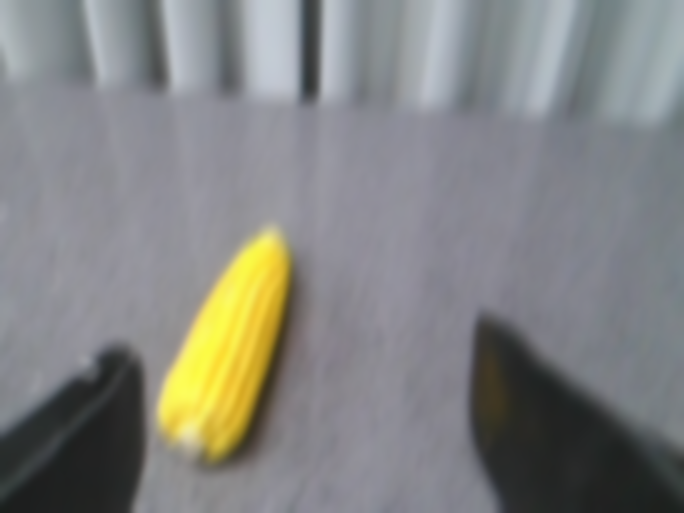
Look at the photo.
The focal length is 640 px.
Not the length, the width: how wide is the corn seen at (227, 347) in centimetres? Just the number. 4.9
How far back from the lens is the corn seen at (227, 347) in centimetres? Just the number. 35.1
